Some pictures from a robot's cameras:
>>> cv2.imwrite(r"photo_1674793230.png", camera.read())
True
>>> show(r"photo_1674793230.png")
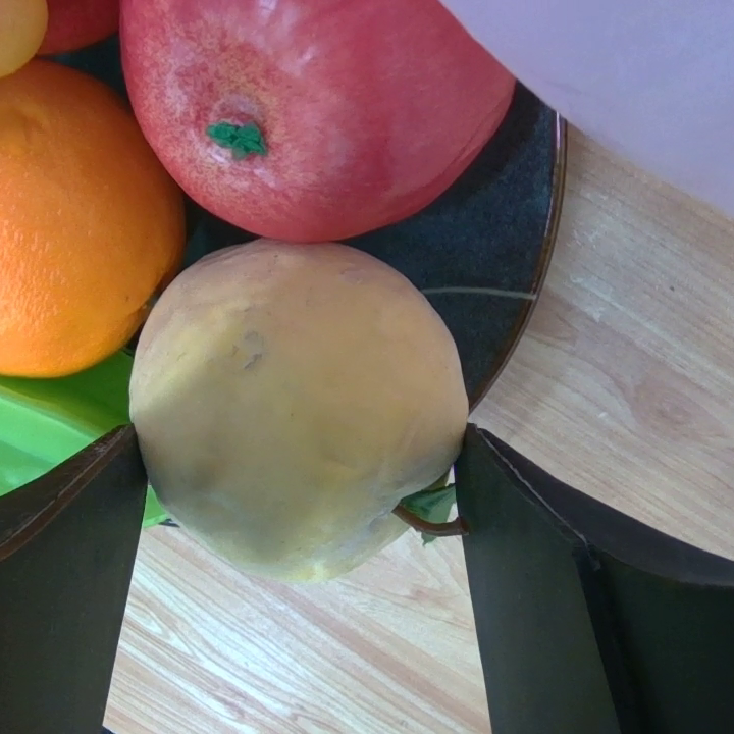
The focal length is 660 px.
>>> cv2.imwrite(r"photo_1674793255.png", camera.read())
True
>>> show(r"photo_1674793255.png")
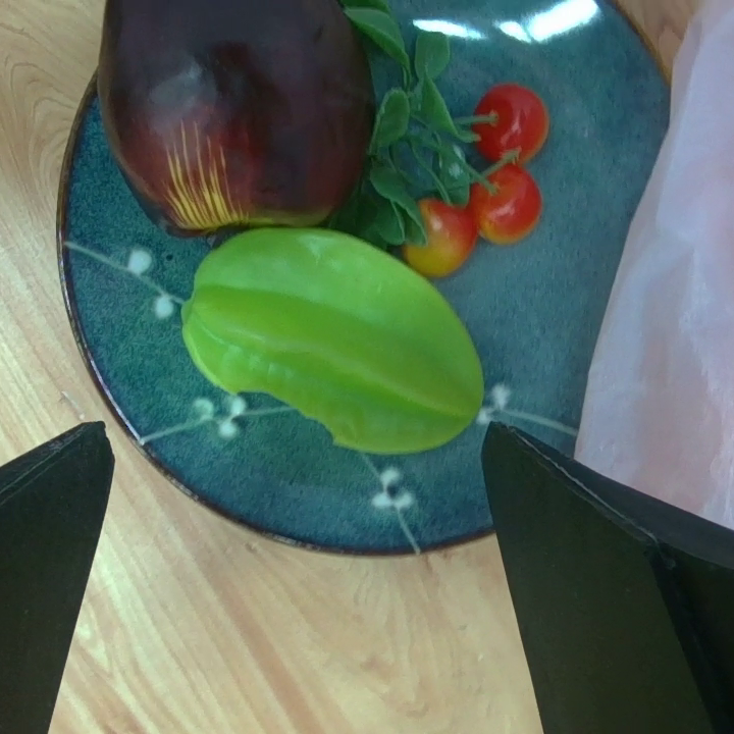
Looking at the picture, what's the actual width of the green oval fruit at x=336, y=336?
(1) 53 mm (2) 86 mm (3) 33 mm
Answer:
1
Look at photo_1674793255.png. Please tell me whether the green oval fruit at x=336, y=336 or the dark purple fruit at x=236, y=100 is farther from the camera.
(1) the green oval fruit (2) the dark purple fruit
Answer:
1
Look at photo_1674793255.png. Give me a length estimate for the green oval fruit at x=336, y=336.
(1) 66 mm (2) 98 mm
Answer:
2
